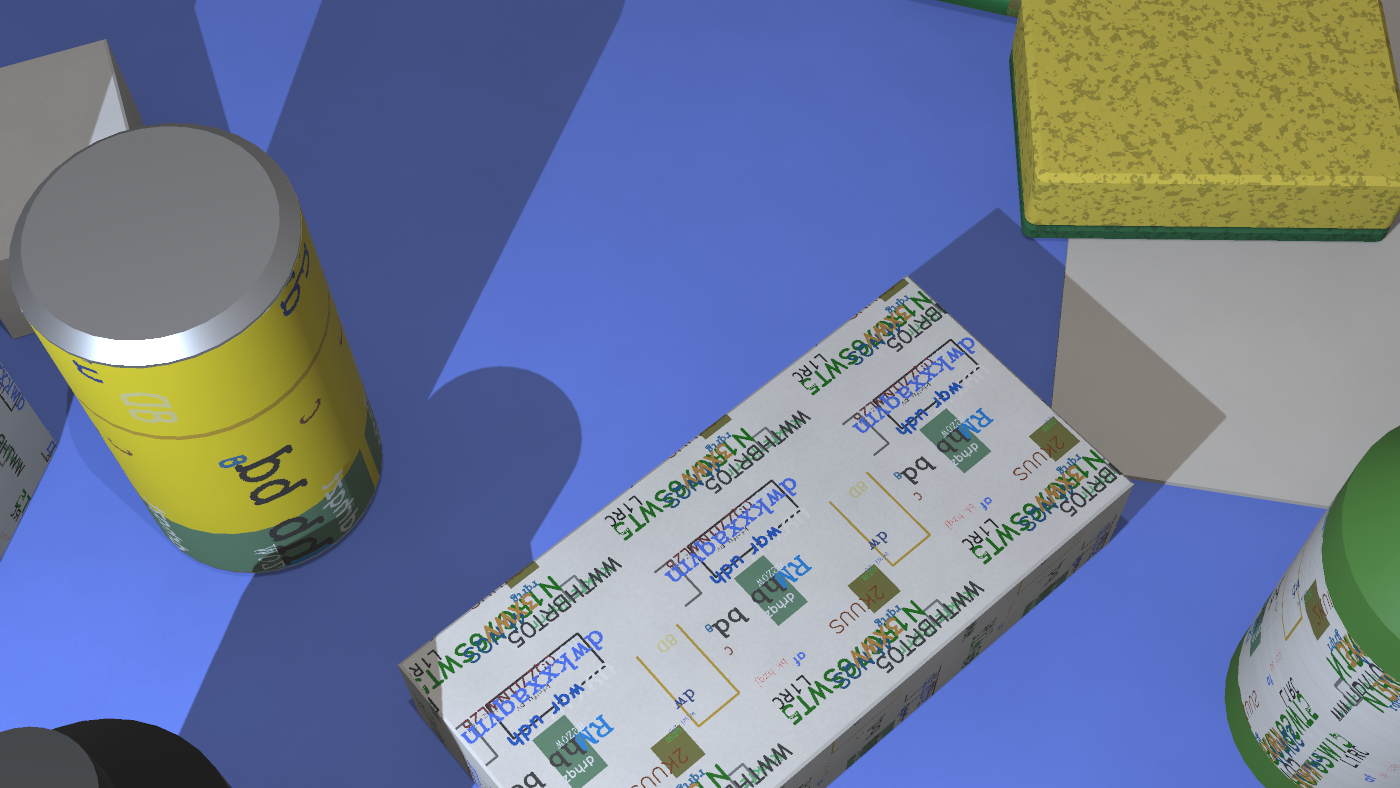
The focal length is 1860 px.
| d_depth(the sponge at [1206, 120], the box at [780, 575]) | 7.3 cm |
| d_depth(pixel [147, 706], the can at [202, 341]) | 8.5 cm |
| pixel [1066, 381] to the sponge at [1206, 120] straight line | 8.7 cm |
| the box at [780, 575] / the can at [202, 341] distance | 15.3 cm |
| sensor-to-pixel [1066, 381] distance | 53.4 cm |
